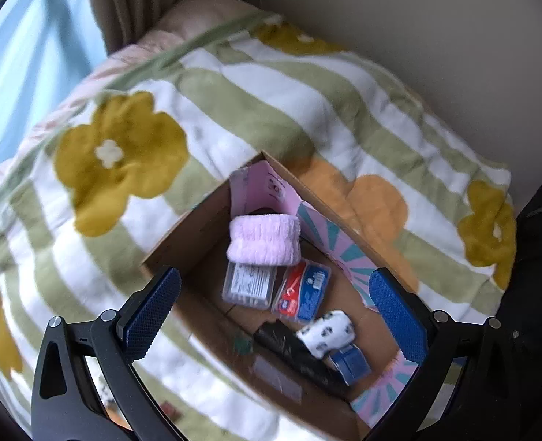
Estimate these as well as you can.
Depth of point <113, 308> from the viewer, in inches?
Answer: Roughly 9.6 in from the viewpoint.
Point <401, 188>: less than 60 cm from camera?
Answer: yes
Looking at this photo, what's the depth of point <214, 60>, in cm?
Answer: Depth: 37.8 cm.
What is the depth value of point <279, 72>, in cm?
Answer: About 31.9 cm.
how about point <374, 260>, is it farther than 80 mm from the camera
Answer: yes
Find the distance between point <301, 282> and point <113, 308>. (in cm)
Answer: ~26.4 cm
